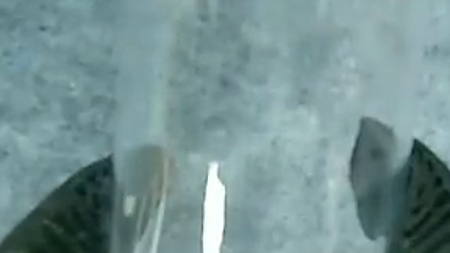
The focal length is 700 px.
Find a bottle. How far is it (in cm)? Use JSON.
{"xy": [275, 19], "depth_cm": 11.2}
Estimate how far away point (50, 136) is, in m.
0.12
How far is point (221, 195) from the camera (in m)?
0.12
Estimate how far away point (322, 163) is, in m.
0.12
